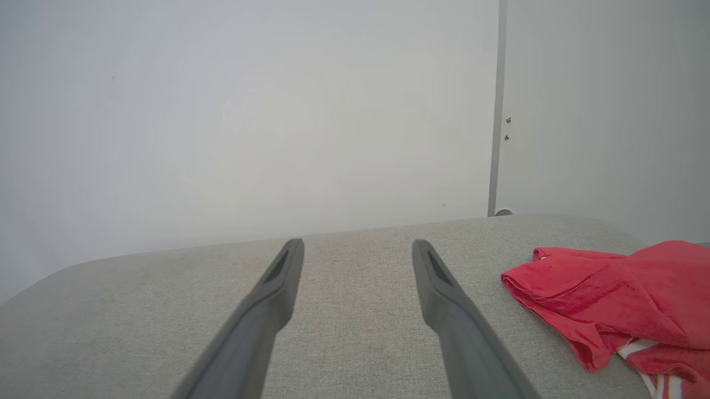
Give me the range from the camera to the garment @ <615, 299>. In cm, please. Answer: 21.7 cm.
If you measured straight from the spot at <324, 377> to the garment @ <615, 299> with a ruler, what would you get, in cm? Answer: 25.5 cm.
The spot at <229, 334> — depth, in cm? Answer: 7.0 cm.
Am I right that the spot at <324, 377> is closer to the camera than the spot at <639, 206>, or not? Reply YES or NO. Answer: YES.
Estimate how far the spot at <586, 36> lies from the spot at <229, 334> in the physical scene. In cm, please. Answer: 71.8 cm.
